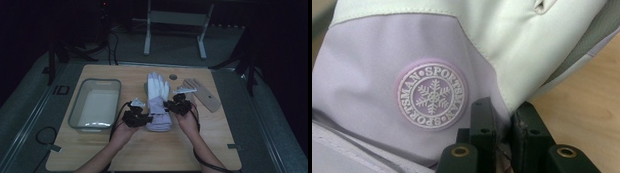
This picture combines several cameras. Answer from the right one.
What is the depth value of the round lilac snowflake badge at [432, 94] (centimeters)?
8.9 cm.
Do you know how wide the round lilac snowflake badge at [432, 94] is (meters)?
0.027 m.
